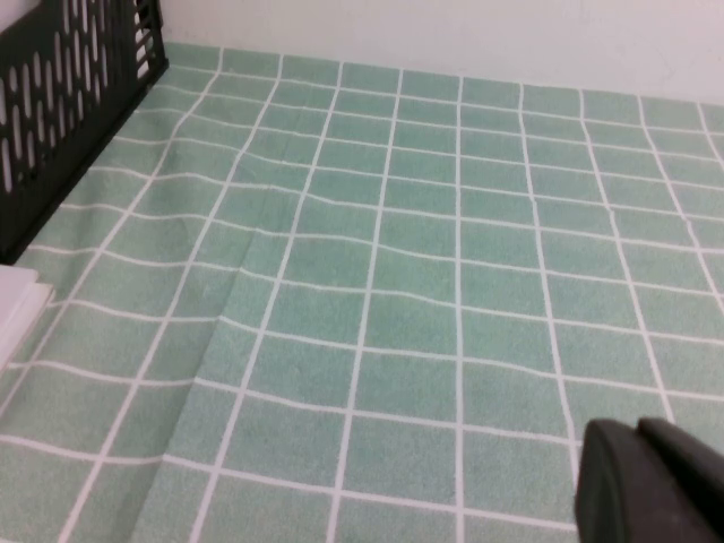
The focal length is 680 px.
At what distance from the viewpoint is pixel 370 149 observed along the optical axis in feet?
1.572

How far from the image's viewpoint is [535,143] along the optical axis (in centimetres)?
49.9

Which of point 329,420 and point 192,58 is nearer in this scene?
point 329,420

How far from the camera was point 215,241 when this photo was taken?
0.391 m

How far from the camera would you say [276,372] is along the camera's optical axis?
0.322 metres

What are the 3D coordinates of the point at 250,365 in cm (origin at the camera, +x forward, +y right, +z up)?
(32.4, -4.9, -4.1)

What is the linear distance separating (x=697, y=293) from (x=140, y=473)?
0.305m

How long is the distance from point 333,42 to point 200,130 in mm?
148

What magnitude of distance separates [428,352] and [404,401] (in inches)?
1.33

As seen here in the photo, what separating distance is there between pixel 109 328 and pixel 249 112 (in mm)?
225

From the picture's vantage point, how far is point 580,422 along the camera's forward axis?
313 millimetres

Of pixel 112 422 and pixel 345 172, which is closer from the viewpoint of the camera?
pixel 112 422

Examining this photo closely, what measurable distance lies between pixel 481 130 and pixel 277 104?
0.502 feet

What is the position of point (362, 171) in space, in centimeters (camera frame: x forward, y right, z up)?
(45.9, 0.6, 7.3)

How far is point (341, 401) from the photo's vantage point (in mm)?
313

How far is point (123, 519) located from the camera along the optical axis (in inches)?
10.45

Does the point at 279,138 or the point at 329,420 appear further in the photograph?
the point at 279,138

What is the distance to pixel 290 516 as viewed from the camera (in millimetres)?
270

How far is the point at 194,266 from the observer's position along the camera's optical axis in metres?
0.375

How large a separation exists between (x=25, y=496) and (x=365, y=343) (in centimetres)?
16.1

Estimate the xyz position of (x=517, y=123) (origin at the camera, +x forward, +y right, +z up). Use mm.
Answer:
(518, 124, 118)
